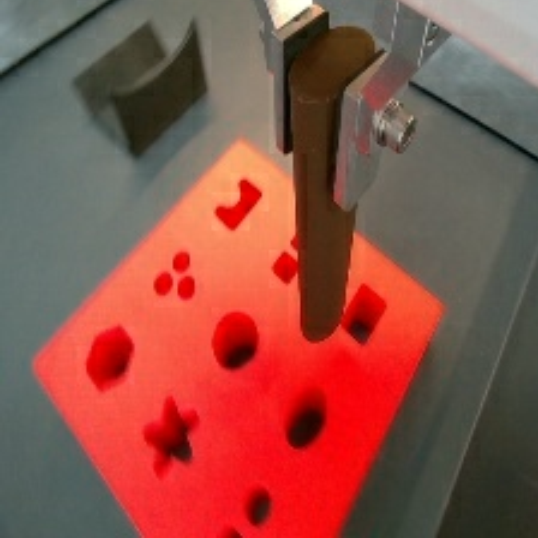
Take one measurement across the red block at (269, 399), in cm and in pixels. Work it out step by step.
Physical size ≈ 22.8 cm
Endpoints: (117, 272), (364, 478)
Size in pixels = √((364 - 117)² + (478 - 272)²) = 322 px
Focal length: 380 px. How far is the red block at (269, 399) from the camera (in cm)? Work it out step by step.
Distance = focal length × physical size / size in pixels = 380 × 22.8 / 322 = 26.9 cm
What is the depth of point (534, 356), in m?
0.291
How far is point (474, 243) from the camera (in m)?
0.385
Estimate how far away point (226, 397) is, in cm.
27.0
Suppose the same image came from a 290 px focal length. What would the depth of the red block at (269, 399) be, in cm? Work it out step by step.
Distance = focal length × physical size / size in pixels = 290 × 22.8 / 322 = 20.5 cm
